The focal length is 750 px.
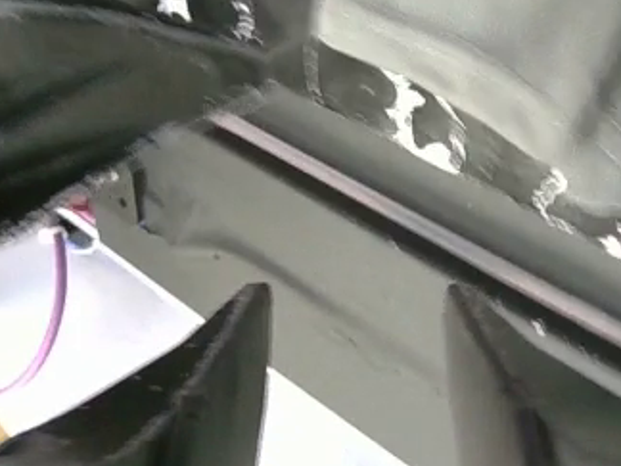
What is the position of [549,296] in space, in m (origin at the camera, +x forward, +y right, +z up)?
(0.251, 0.081, -0.021)

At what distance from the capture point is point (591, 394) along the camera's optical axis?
88 millimetres

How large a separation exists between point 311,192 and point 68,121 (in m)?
0.153

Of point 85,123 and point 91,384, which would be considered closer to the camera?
point 85,123

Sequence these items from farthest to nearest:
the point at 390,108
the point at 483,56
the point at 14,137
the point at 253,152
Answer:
the point at 253,152, the point at 390,108, the point at 483,56, the point at 14,137

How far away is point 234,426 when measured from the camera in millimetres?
106

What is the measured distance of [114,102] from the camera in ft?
0.547

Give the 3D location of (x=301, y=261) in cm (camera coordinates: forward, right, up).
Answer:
(33.1, -0.3, -1.2)

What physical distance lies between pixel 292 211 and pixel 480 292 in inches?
3.62

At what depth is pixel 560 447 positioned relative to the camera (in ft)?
0.227

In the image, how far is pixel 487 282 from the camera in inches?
10.46

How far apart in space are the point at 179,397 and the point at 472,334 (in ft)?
0.149

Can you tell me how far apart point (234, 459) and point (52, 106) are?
9.2cm

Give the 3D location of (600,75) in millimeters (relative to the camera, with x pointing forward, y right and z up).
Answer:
(195, 78, 42)

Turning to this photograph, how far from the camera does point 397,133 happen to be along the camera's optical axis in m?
0.258

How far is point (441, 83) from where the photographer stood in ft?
0.768

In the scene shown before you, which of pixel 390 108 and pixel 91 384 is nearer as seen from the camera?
pixel 390 108

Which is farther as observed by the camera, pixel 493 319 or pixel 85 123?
pixel 85 123

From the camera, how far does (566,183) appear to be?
21.9 centimetres

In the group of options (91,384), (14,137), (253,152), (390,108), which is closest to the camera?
(14,137)

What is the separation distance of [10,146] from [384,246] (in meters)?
0.158

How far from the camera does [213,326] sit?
121 millimetres

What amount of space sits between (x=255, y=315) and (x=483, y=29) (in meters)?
0.127
